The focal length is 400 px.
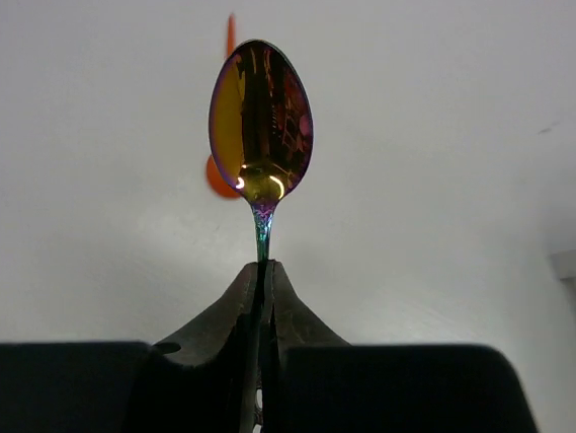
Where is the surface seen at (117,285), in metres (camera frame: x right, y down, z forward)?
(-0.131, 0.053, 0.305)

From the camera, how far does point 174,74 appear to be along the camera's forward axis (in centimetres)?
34.4

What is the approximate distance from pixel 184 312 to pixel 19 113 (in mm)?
227

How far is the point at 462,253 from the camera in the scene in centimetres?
30.5

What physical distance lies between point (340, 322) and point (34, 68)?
341mm

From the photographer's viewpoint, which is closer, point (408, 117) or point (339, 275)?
point (339, 275)

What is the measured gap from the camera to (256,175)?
0.422 ft

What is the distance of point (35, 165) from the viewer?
1.074 feet

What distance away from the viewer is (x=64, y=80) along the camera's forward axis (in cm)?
34.5

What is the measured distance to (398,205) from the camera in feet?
1.032

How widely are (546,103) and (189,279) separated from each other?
32.0 centimetres

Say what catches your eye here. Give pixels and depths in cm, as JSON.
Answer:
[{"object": "iridescent gold spoon", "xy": [261, 121], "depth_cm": 12.5}]

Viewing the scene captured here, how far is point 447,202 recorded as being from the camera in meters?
0.314

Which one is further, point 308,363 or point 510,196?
point 510,196

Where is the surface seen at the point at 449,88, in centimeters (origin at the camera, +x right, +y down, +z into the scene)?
(13.5, -10.6, 33.5)

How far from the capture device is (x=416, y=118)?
0.330 metres

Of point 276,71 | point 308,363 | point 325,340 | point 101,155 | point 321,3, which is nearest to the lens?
point 308,363

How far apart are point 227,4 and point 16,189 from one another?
241 mm
